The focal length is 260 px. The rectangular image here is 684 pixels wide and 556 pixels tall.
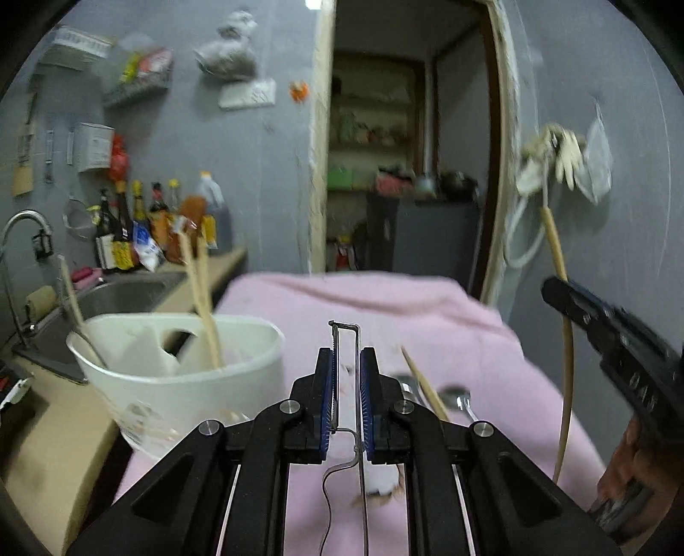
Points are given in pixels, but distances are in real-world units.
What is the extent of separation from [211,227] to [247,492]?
75.3 centimetres

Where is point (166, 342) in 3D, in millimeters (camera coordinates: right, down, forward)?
(-152, 46, 186)

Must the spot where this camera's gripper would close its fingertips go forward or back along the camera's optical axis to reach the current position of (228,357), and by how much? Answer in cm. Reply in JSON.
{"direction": "forward", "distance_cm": 5.3}

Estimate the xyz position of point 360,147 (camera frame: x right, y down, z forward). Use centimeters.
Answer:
(13.7, -113.9, 189.8)

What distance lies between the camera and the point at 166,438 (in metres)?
0.133

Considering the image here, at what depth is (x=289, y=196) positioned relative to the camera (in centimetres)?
76.4

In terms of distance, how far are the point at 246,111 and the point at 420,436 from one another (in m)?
0.876

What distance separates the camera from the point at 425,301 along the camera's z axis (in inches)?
16.74

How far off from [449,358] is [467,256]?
3.820ft

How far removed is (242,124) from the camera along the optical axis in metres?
0.649

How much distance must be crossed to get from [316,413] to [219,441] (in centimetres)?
3.2

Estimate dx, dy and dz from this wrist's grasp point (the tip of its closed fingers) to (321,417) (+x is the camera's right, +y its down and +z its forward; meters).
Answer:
(-0.007, 0.005, -0.056)

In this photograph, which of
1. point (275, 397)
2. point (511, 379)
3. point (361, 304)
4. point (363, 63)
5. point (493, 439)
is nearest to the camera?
point (493, 439)

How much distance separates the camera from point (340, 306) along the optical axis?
0.440 meters

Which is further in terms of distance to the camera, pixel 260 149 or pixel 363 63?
pixel 363 63

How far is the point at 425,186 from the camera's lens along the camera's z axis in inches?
54.85

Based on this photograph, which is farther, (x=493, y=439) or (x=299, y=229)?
(x=299, y=229)

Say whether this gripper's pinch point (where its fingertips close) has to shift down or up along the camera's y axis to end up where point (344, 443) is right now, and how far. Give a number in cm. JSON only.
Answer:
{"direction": "down", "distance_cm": 10.5}

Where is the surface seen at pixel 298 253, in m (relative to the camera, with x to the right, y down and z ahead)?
(-0.147, -0.114, 0.841)

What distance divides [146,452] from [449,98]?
2111 mm

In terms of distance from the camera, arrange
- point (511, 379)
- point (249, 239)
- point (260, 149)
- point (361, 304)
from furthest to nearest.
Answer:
point (249, 239) → point (260, 149) → point (361, 304) → point (511, 379)

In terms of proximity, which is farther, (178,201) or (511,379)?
(178,201)

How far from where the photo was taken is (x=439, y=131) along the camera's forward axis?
161.8 centimetres

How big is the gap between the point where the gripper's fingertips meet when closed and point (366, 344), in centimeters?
23.0

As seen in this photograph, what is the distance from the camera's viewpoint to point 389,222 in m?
1.266

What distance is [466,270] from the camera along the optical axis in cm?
135.0

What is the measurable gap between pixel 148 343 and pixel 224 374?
0.373 feet
